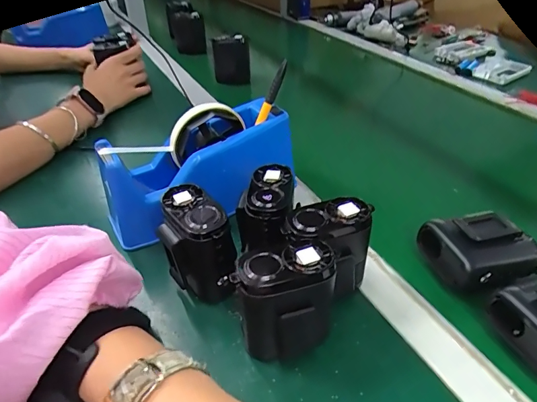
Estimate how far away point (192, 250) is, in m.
0.31
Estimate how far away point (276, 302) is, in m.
0.26
